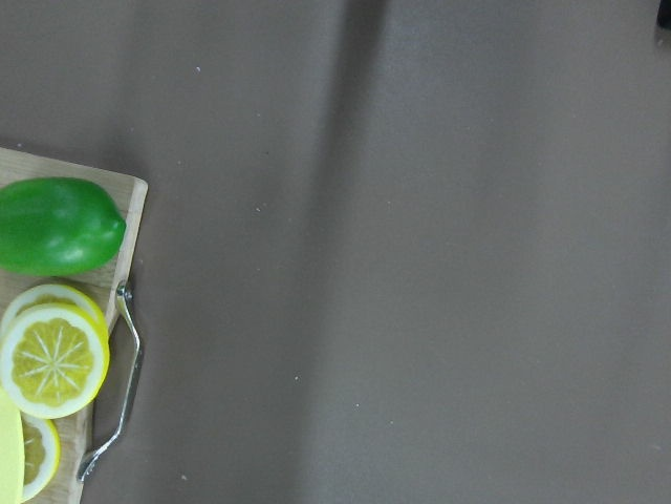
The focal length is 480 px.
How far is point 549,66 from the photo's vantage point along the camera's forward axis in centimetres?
27.8

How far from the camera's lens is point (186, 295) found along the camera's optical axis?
0.921 feet

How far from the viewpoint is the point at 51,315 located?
249 mm

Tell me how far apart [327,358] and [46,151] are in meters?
0.21

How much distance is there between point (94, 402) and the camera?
11.01 inches

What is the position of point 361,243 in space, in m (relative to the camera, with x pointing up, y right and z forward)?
(0.004, 0.014, 0.279)

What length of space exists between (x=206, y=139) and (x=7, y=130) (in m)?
0.12

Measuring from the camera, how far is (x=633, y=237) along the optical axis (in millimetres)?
276

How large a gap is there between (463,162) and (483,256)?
55mm

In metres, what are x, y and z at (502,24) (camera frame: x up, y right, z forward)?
(0.130, 0.095, 0.279)

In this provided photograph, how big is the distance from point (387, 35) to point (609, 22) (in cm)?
12.8

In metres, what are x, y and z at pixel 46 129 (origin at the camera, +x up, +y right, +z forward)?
(0.072, -0.173, 0.289)

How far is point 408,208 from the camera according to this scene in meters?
0.28

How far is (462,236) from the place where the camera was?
27.8 centimetres

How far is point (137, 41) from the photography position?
0.28 m

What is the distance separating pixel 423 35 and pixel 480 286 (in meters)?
0.15

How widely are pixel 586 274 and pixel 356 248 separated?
0.432 ft

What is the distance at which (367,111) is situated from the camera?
0.918 feet
